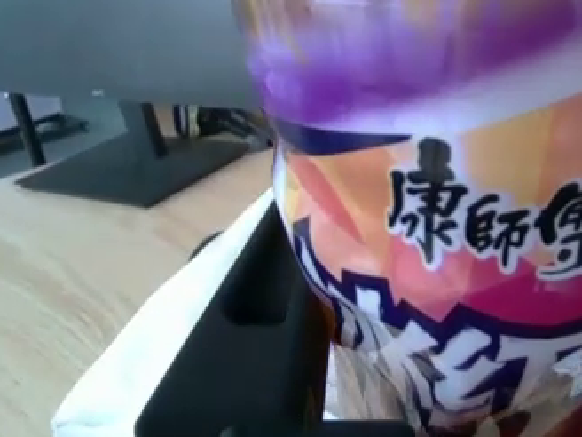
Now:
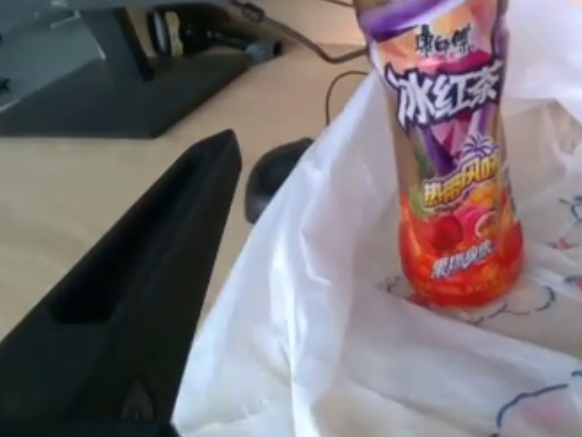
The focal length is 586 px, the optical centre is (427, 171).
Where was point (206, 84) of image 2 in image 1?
[203, 166]
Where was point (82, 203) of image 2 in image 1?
[73, 255]
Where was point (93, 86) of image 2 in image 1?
[118, 156]
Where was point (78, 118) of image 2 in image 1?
[97, 183]
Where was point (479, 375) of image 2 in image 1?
hidden
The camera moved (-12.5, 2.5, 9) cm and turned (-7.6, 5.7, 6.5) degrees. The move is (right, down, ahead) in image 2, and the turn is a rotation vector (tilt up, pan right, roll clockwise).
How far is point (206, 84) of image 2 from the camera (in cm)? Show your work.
In image 1: (203, 166)
Lens distortion: small
With the camera's turn undone = (203, 166) rotated by (7.6, -5.7, -6.5) degrees = (128, 116)
Disparity in x = 128 - 206 = -78 px
Pixels from centre = 128 - 427 = -299 px
Depth = (focal length * move right - pixels from centre * move ahead) / disparity = (586 * (-12.5) - (-299) * 9) / (-78) = (-7325 - (-2691)) / (-78) = -4634 / (-78) = 59.4 cm
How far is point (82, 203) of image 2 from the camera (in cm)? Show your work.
In image 1: (73, 255)
Lens distortion: small
With the camera's turn undone = (73, 255) rotated by (7.6, -5.7, -6.5) degrees = (3, 225)
Disparity in x = 3 - 82 = -79 px
Pixels from centre = 3 - 427 = -424 px
Depth = (focal length * move right - pixels from centre * move ahead) / disparity = (586 * (-12.5) - (-424) * 9) / (-79) = (-7325 - (-3816)) / (-79) = -3509 / (-79) = 44.4 cm
